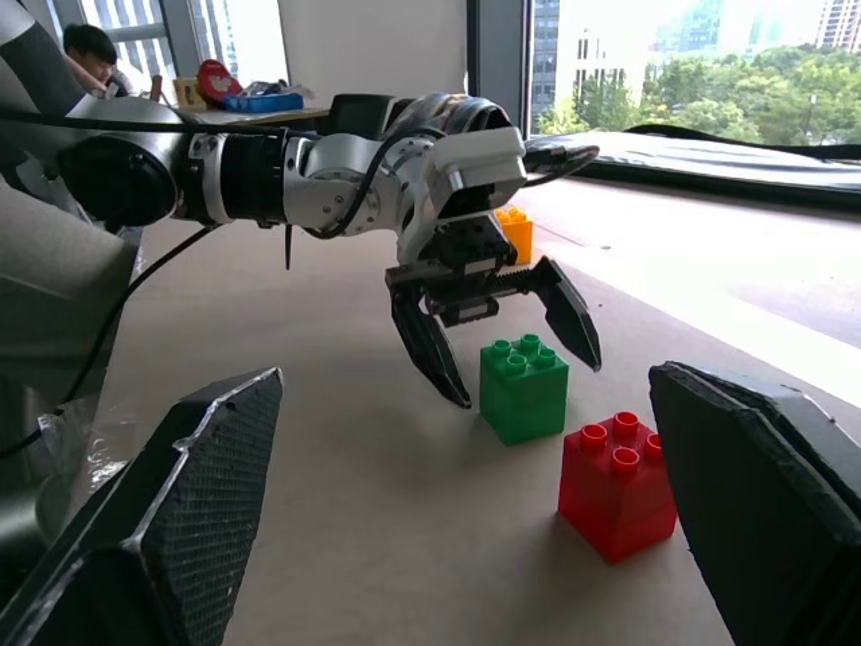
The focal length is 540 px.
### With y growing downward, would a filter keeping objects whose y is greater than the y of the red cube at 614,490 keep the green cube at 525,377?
no

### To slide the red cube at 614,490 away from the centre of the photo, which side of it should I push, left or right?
left

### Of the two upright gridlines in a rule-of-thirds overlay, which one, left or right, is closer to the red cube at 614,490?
right

